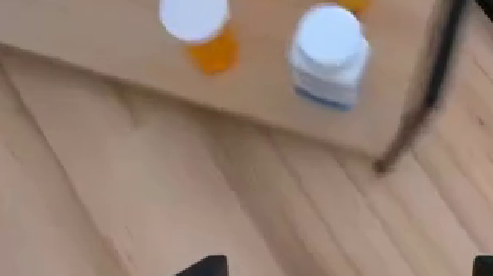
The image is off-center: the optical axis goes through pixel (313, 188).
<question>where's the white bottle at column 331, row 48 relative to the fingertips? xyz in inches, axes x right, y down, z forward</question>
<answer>(0.2, -4.1, 7.7)</answer>
